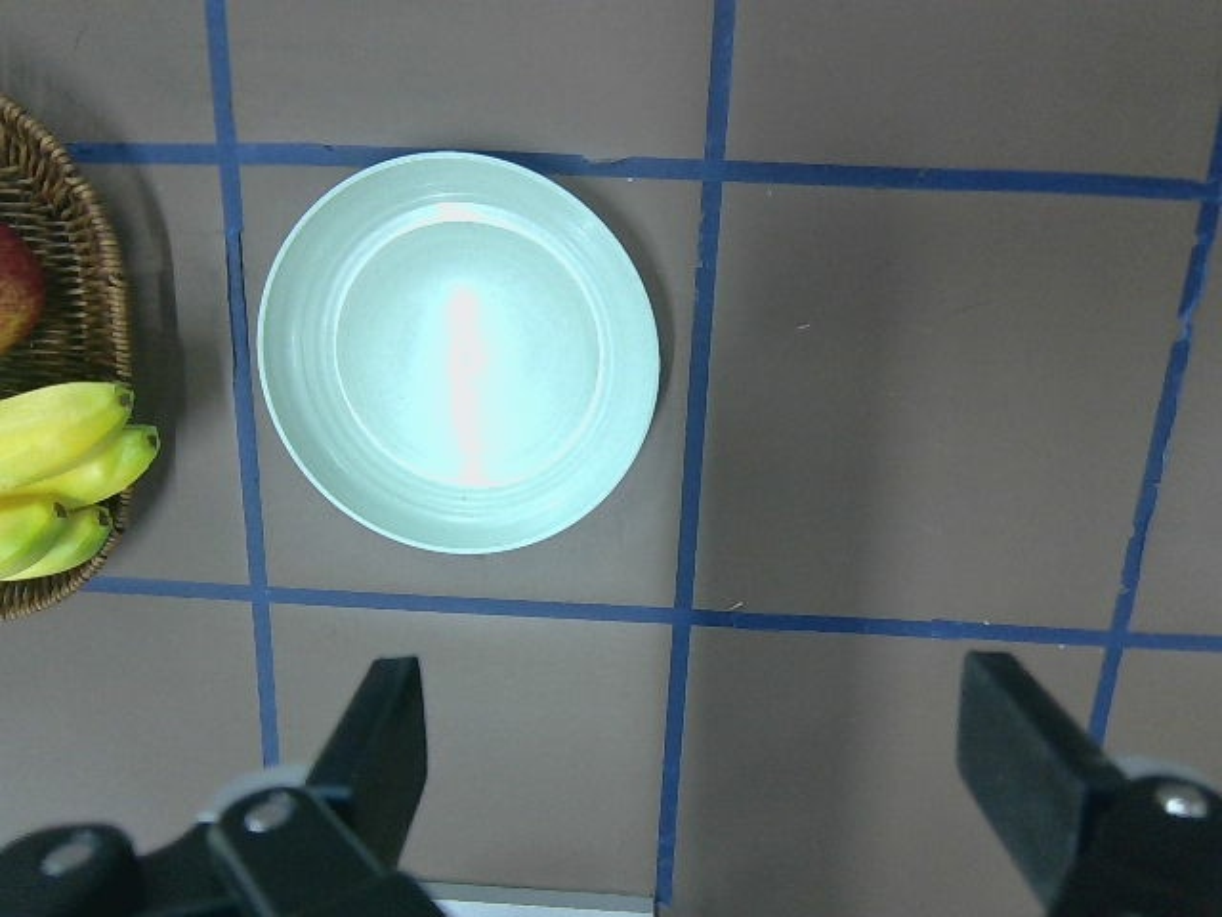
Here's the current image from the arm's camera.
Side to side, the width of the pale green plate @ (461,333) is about 19.6 cm.
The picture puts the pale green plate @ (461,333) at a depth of 45.0 cm.
